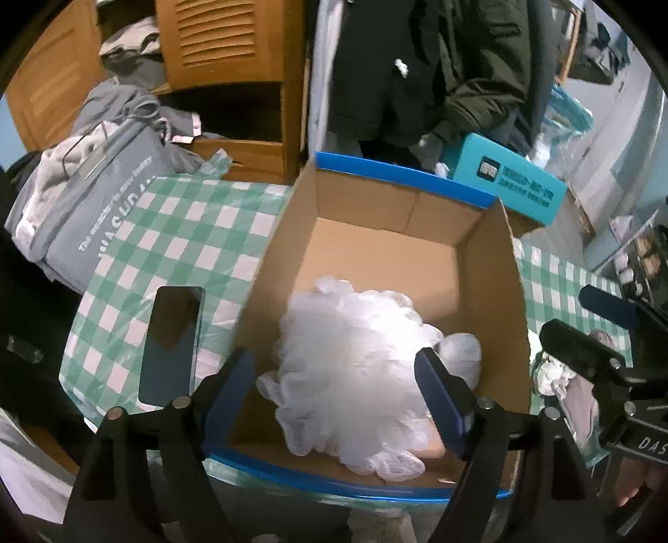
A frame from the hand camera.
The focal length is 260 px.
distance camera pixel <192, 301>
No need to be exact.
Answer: About 292 millimeters.
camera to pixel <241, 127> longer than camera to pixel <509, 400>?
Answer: Yes.
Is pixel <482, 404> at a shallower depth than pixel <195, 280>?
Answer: Yes.
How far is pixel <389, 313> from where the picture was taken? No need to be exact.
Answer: About 185 millimeters.
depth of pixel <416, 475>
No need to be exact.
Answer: About 156 millimeters.
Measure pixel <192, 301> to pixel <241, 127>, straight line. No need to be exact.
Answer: About 763 millimeters.
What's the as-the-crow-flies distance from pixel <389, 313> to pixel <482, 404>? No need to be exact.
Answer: About 121 millimeters.
